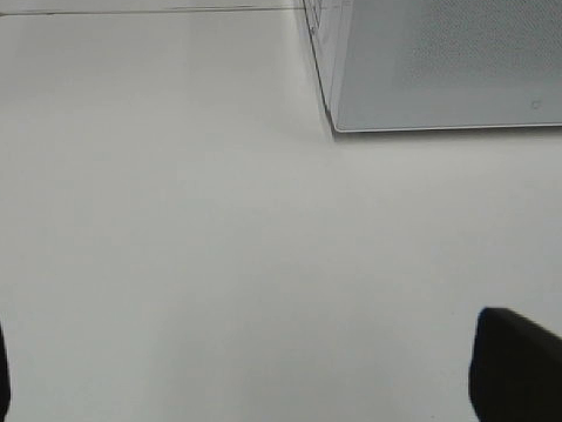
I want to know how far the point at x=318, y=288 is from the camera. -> 40.9 cm.
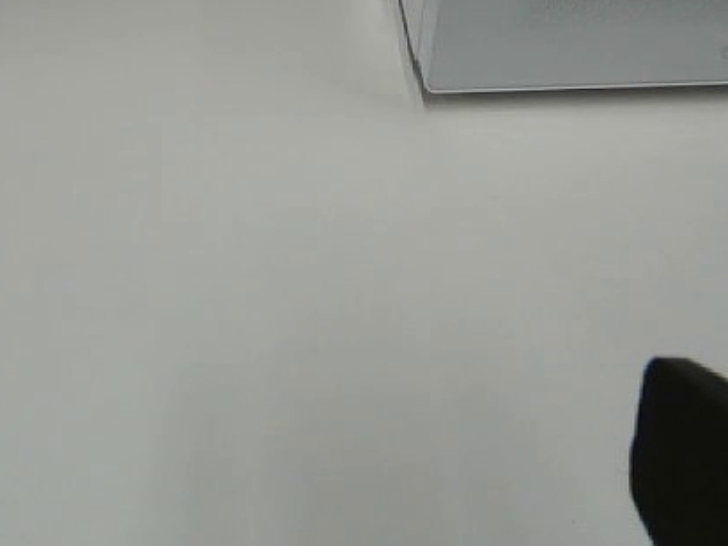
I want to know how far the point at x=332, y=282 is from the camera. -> 42.6 cm.
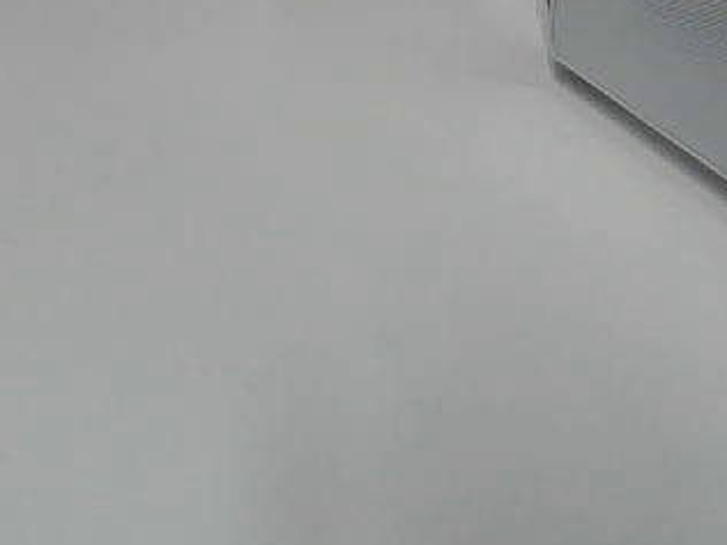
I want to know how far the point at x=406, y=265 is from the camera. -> 44.4 cm.
